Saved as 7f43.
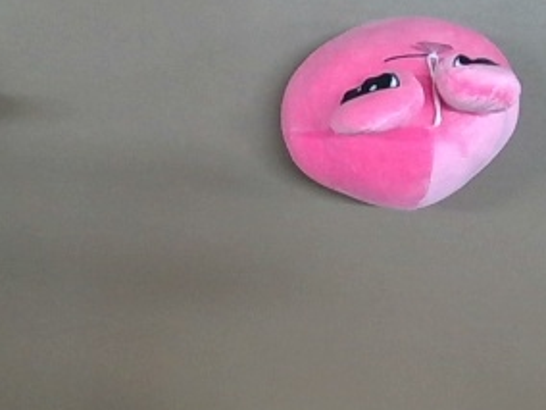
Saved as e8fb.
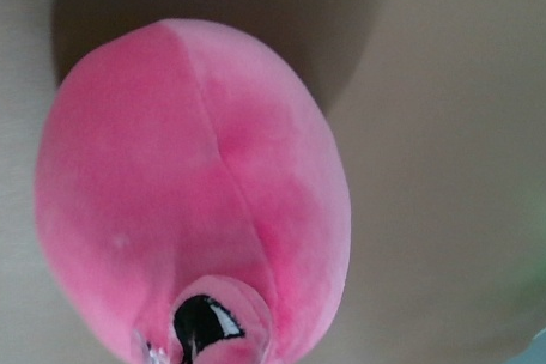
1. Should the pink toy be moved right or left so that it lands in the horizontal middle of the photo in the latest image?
right
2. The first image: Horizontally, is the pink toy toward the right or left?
right
